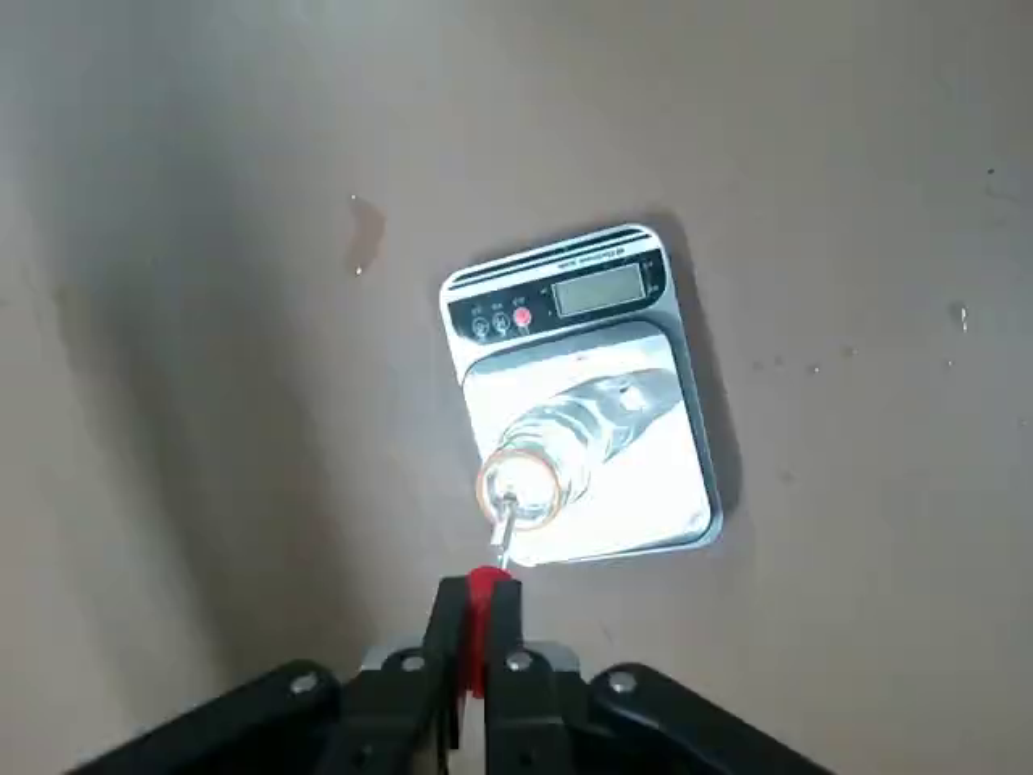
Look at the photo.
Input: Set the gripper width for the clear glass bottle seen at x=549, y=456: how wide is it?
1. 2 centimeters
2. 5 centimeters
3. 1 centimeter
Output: 2
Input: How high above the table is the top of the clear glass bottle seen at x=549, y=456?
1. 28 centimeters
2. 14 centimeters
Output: 2
